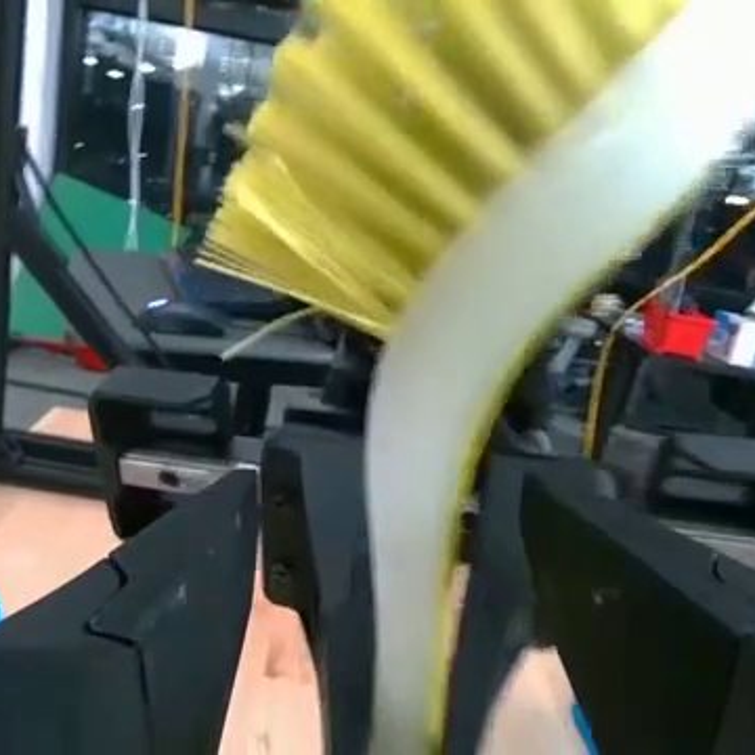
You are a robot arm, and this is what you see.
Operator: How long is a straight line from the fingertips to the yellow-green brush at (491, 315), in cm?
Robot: Distance is 3 centimetres.
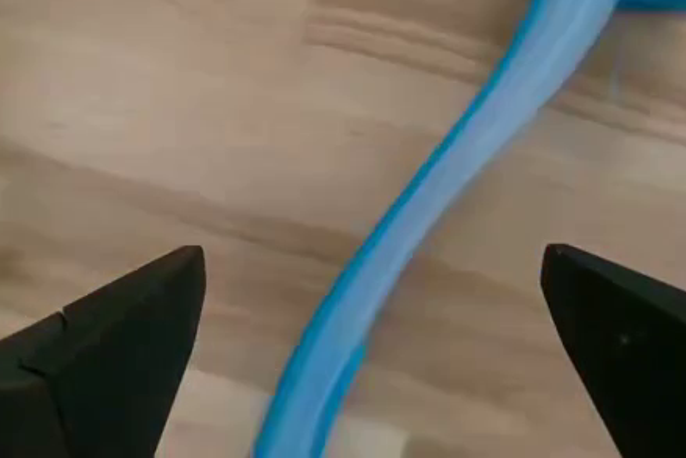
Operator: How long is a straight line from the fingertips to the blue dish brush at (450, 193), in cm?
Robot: Distance is 3 centimetres.
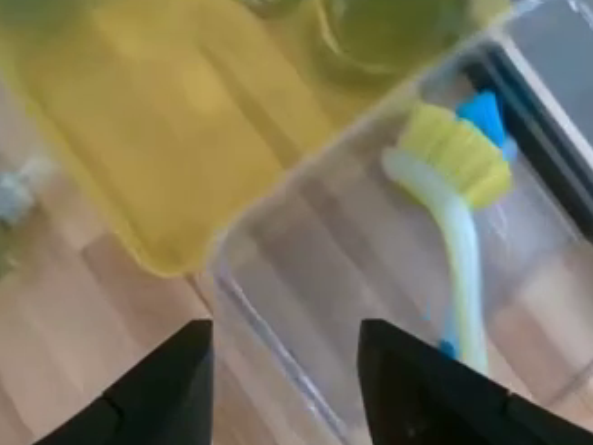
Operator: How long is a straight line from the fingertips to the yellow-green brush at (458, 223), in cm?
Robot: Distance is 20 centimetres.
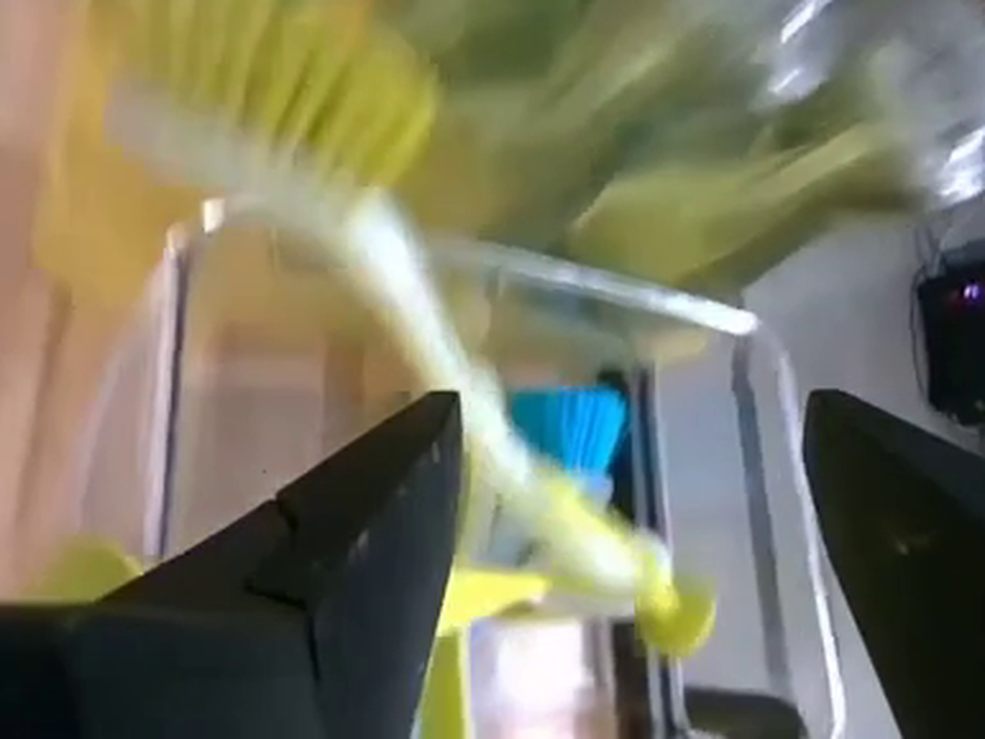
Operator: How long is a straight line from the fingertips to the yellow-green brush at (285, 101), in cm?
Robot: Distance is 12 centimetres.
